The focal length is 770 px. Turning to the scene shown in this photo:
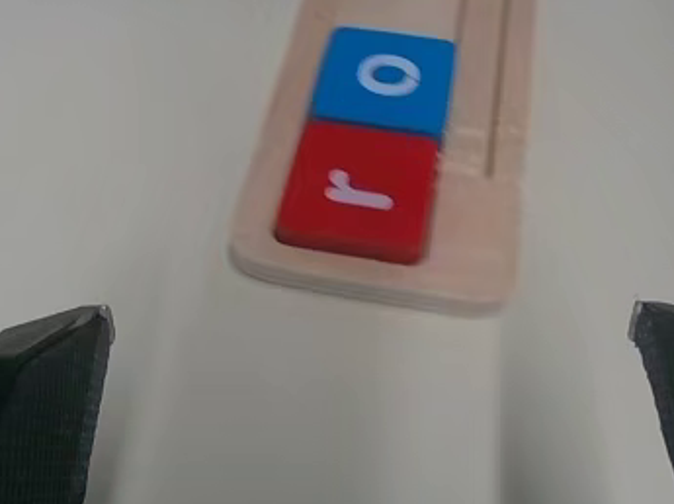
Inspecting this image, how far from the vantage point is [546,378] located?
0.144m

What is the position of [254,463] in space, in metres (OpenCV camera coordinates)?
(-0.014, 0.037, 0.135)

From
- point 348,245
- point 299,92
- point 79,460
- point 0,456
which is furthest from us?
point 299,92

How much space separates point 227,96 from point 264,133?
1.9 centimetres

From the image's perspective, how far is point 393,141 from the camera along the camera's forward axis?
16.2 centimetres

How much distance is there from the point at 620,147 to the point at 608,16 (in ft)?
0.143

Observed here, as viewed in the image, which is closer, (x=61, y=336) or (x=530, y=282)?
(x=61, y=336)

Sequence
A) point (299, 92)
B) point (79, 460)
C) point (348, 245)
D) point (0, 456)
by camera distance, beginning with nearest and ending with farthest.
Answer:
1. point (0, 456)
2. point (79, 460)
3. point (348, 245)
4. point (299, 92)

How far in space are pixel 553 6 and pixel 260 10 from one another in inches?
2.97

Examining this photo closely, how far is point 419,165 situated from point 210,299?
0.166 feet

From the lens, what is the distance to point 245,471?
13.4cm

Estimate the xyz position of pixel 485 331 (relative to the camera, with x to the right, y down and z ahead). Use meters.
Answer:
(0.028, 0.015, 0.149)

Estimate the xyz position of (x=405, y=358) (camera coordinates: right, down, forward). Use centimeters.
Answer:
(1.3, 2.0, 14.6)

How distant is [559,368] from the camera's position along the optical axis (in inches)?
5.73

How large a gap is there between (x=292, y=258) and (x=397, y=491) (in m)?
0.048

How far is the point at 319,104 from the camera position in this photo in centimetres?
16.8

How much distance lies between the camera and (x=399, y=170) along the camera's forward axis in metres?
0.158

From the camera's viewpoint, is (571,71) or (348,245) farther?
(571,71)

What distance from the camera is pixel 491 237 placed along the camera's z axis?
155 millimetres

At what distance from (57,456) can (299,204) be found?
0.082 meters

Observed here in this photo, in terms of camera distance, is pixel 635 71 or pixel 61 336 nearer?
pixel 61 336

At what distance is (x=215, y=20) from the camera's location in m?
0.198

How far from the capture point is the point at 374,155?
16.0 cm
